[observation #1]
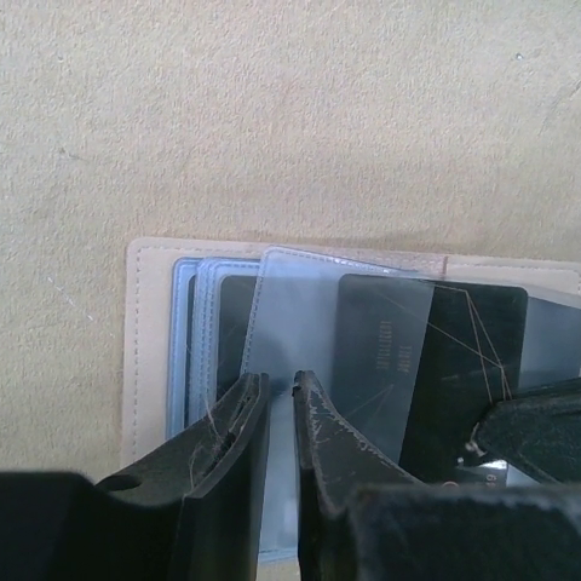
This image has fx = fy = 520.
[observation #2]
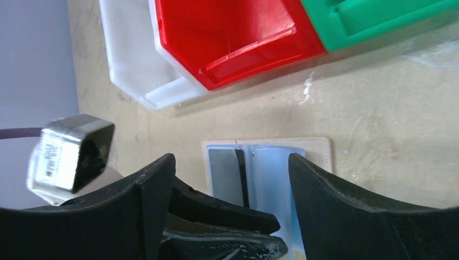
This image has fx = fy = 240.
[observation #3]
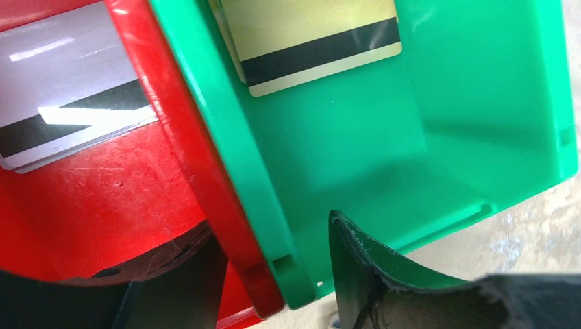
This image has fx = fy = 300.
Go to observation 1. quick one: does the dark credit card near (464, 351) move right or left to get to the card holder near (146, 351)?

left

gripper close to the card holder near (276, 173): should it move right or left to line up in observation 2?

right

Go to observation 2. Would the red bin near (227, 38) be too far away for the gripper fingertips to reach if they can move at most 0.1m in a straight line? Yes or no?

Yes.

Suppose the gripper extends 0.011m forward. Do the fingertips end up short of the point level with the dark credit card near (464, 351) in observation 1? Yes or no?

Yes.

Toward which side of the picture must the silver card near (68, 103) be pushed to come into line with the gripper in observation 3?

right

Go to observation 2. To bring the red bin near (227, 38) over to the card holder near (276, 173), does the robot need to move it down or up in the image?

down

